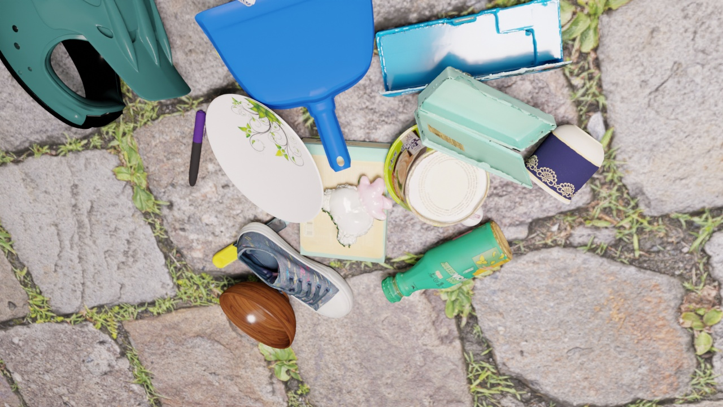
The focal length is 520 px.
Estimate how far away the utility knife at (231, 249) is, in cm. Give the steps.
Opposite edges: (213, 264), (284, 221)
Actual span across the line of sight ≈ 14.4 cm
Span in pixels = √((284 - 213)² + (264 - 221)²) = 83 px
Depth = focal length · actual span / span in pixels = 520 · 14.4 / 83 = 90.2 cm
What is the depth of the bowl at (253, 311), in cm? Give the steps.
Opposite edges: (220, 295), (293, 339)
Actual span across the line of sight ≈ 14.9 cm
Span in pixels = √((293 - 220)² + (339 - 295)²) = 85 px
Depth = focal length · actual span / span in pixels = 520 · 14.9 / 85 = 91.2 cm
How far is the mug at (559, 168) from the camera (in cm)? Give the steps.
Opposite edges: (588, 134), (542, 188)
Actual span across the line of sight ≈ 10.1 cm
Span in pixels = √((588 - 542)² + (188 - 134)²) = 71 px
Depth = focal length · actual span / span in pixels = 520 · 10.1 / 71 = 74.0 cm
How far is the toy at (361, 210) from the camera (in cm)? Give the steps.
Opposite edges: (323, 211), (384, 184)
Actual span across the line of sight ≈ 10.1 cm
Span in pixels = √((384 - 323)² + (211 - 184)²) = 67 px
Depth = focal length · actual span / span in pixels = 520 · 10.1 / 67 = 78.4 cm
